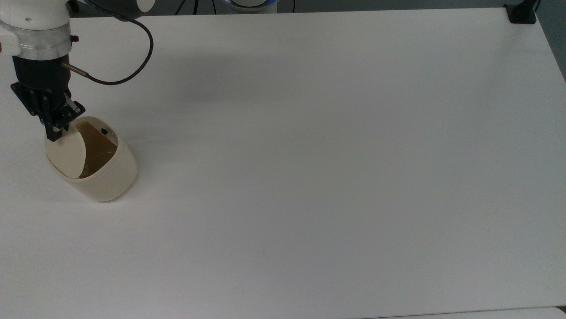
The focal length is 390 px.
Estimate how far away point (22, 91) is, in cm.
64.7
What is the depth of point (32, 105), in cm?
64.6
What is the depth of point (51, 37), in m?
0.546
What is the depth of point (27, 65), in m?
0.566
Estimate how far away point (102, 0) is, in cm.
55.6
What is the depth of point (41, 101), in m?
0.627
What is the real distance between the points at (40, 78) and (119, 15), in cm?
14.9
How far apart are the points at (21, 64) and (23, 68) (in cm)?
0.7
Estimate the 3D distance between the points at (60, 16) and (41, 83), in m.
0.110
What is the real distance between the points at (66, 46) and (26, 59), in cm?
5.9
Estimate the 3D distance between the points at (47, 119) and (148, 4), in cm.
26.5
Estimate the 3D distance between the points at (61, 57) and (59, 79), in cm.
3.2
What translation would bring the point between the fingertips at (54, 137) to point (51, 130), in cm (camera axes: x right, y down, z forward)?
1.0, -1.2, -2.3
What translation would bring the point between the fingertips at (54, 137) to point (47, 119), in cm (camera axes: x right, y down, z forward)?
1.6, -2.8, -4.5
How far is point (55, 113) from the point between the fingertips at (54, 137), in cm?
6.8
